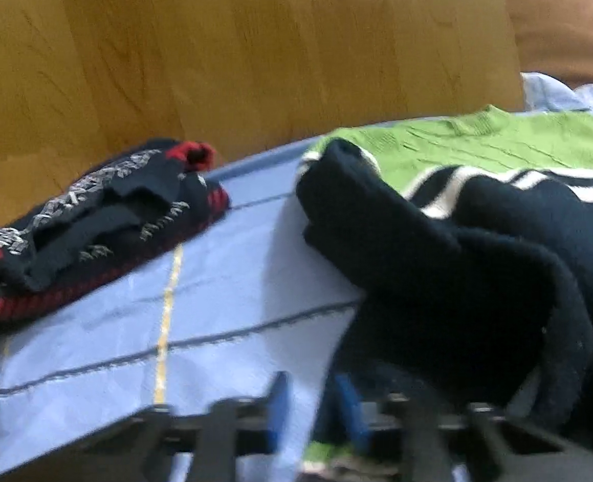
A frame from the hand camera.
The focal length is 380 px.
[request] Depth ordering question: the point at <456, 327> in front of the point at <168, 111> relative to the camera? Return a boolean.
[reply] True
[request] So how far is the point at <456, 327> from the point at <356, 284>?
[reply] Roughly 2.4 inches.
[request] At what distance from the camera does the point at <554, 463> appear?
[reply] Roughly 2.1 inches.
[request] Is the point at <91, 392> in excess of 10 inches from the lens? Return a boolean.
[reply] False
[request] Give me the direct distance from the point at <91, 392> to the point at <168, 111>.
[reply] Roughly 12.1 inches.
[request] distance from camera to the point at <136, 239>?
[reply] Roughly 10.1 inches.
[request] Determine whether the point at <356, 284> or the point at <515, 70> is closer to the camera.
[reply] The point at <356, 284>.
